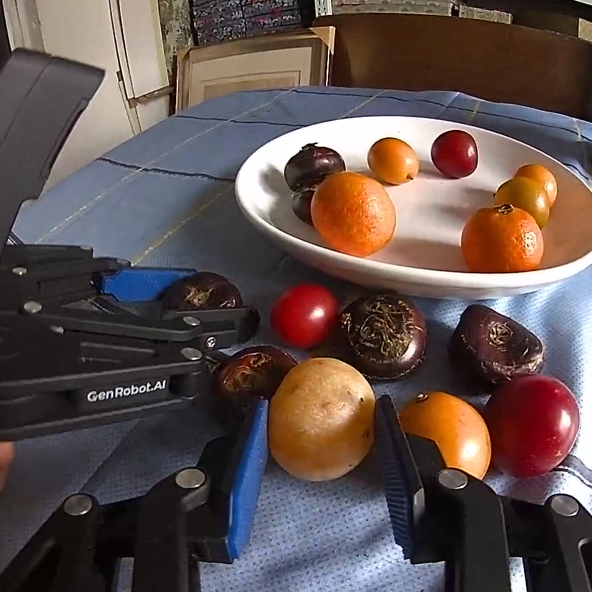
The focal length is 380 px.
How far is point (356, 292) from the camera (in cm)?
20.8
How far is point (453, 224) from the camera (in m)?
0.241
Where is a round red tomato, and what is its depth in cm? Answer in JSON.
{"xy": [305, 312], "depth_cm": 16.8}
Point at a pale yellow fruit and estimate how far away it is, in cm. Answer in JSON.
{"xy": [321, 410], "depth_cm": 11.5}
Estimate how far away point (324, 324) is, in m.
0.169
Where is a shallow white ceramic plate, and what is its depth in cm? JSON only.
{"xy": [445, 206], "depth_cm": 25.8}
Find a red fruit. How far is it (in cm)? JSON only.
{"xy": [531, 416], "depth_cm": 11.2}
